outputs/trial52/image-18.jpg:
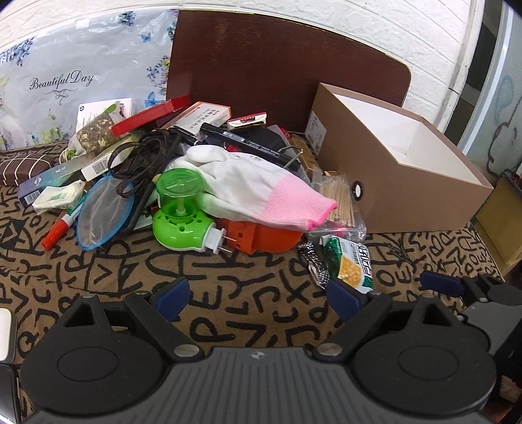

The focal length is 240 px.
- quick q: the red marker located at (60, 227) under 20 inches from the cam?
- yes
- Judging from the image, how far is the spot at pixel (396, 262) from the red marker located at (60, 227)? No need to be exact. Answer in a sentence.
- Between the spot at pixel (396, 262) and the red marker located at (60, 227), the distance is 17 inches.
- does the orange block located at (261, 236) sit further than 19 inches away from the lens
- no
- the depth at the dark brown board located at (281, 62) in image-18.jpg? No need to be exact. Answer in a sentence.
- The dark brown board located at (281, 62) in image-18.jpg sits 14 inches from the camera.
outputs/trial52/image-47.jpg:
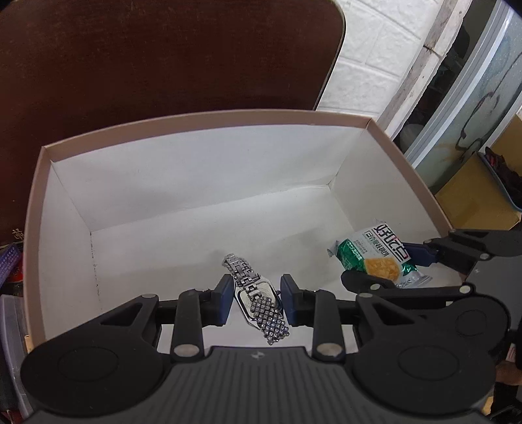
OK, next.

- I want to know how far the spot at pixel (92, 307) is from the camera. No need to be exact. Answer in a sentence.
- The picture puts the spot at pixel (92, 307) at a depth of 6 inches.
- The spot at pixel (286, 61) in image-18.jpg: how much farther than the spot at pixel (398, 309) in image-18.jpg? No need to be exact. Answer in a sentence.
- The front-to-back separation from the spot at pixel (398, 309) in image-18.jpg back to the spot at pixel (286, 61) in image-18.jpg is 11 inches.
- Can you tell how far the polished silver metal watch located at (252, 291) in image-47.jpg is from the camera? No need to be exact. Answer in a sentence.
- The distance between the camera and the polished silver metal watch located at (252, 291) in image-47.jpg comes out to 6 inches.
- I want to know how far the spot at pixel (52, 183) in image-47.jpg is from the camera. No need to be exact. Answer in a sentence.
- In camera coordinates, the spot at pixel (52, 183) in image-47.jpg has a depth of 4 inches.
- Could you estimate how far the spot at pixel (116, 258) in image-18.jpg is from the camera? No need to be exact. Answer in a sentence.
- The range from the camera to the spot at pixel (116, 258) in image-18.jpg is 9 inches.
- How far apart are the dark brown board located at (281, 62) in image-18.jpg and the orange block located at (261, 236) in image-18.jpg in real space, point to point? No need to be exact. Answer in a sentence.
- Measured point to point, the dark brown board located at (281, 62) in image-18.jpg and the orange block located at (261, 236) in image-18.jpg are 13 inches apart.
